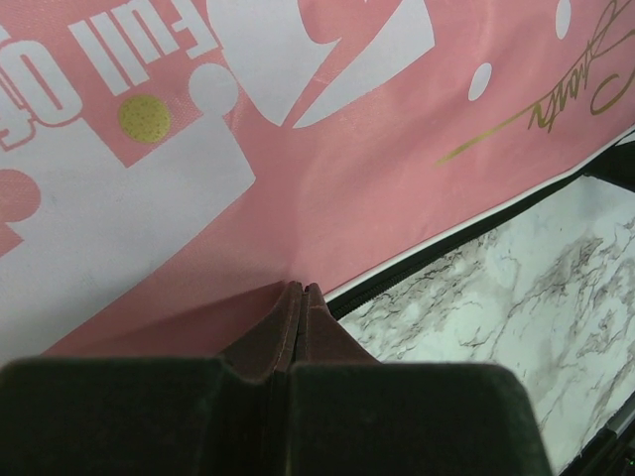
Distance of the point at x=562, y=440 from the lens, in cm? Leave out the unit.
34.1

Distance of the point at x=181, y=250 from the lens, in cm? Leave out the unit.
12.4

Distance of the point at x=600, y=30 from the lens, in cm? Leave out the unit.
21.2

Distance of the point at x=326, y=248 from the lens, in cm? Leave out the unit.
15.4

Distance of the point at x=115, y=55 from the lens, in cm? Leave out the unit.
10.6

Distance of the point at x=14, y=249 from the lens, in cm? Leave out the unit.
10.2

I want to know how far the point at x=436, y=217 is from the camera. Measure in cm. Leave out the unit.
18.1

